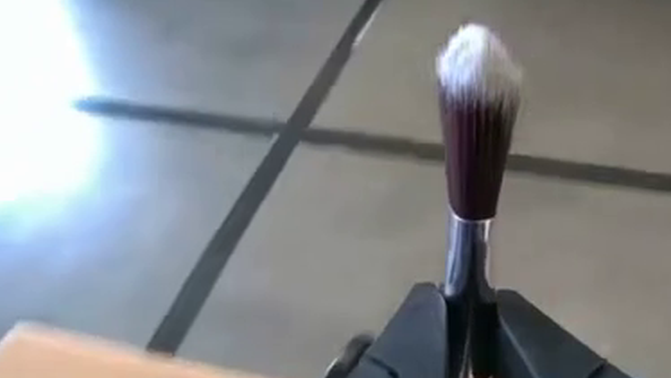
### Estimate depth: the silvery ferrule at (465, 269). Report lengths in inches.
3.8

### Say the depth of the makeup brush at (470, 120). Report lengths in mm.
85

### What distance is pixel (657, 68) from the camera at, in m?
1.735

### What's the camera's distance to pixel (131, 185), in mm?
1727

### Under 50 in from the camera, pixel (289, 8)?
nope

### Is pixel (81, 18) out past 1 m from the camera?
yep

